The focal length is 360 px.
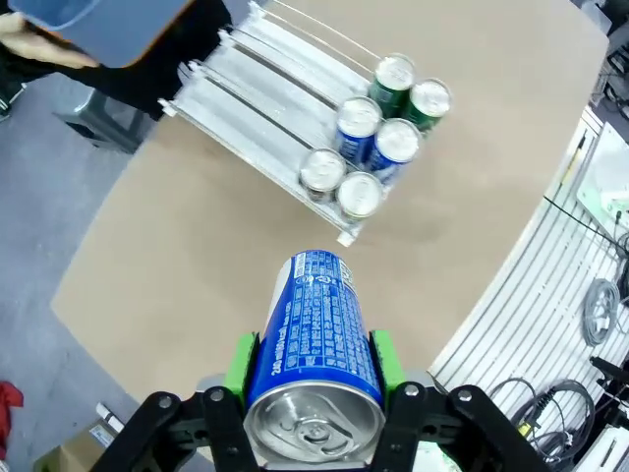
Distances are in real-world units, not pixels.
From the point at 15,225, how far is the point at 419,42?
6.856 feet

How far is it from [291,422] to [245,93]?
525 millimetres

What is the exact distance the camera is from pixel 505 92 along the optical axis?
0.52 metres

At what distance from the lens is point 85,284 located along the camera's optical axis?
1.753 ft

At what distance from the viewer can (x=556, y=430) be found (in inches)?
24.35

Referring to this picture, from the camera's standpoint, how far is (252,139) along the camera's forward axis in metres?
0.53

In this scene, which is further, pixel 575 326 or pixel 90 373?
pixel 90 373

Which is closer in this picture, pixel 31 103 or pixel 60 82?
pixel 60 82

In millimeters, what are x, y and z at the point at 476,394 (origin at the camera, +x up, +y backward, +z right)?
(-50, -98, 51)

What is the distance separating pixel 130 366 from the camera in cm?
52.5

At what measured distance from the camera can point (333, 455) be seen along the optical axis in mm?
107

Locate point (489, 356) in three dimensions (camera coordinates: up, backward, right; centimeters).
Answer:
(-24.1, -63.6, 35.3)

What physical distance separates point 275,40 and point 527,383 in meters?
0.83

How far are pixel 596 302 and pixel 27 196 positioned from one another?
240.1 centimetres

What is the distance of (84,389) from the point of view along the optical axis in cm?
141.6

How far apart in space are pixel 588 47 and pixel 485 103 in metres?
0.35

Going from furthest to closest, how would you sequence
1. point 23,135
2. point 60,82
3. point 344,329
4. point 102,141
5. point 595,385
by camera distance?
point 23,135 > point 102,141 > point 60,82 > point 595,385 > point 344,329

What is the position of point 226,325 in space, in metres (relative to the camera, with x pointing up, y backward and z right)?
(-0.135, -0.522, -0.139)

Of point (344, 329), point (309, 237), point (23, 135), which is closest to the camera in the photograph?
point (344, 329)

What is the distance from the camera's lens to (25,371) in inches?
55.80

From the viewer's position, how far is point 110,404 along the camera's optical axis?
4.638 feet

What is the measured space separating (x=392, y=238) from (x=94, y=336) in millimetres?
539
